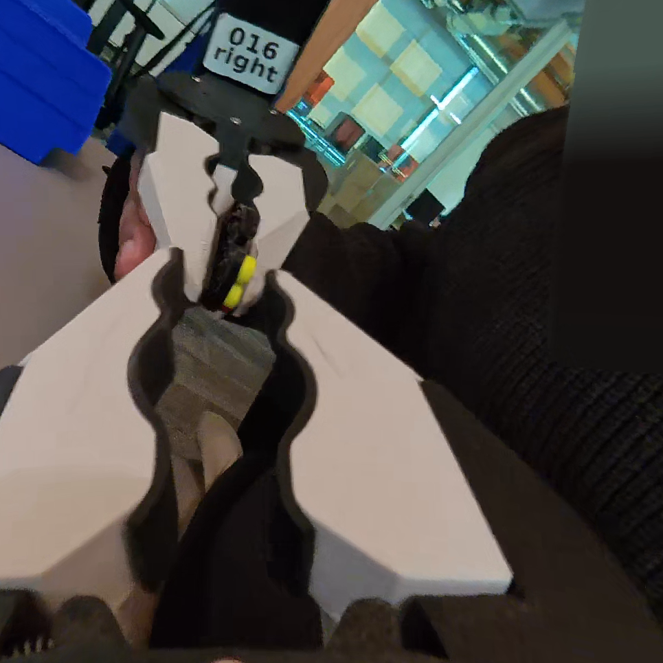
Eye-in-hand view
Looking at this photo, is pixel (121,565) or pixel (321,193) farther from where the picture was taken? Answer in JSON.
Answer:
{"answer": "pixel (321,193)"}
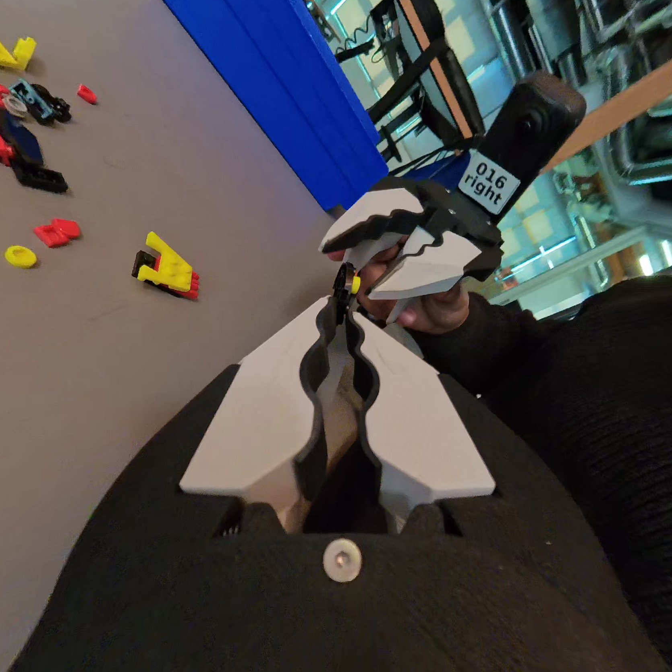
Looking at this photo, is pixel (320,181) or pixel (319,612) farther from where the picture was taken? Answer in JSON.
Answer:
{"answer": "pixel (320,181)"}
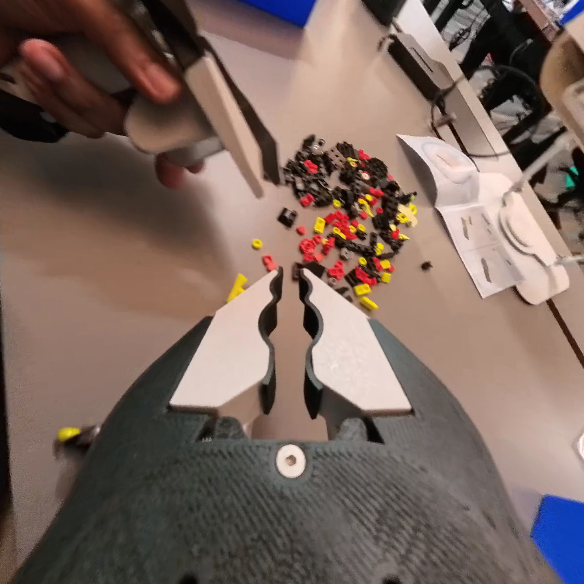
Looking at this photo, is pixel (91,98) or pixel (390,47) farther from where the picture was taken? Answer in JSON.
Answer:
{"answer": "pixel (390,47)"}
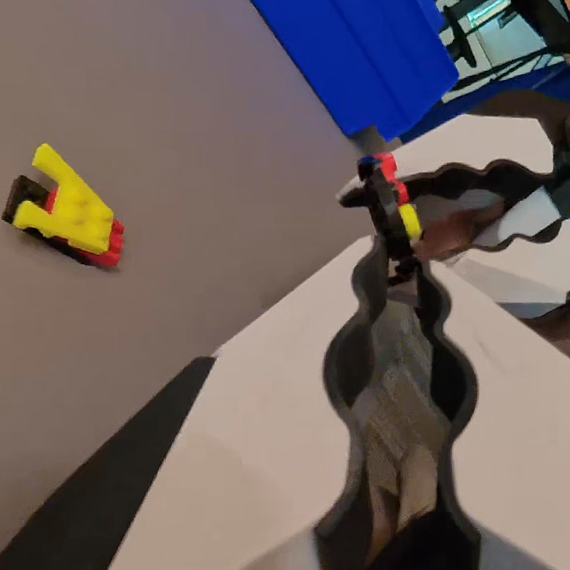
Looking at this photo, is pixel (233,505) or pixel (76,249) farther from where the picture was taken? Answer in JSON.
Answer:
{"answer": "pixel (76,249)"}
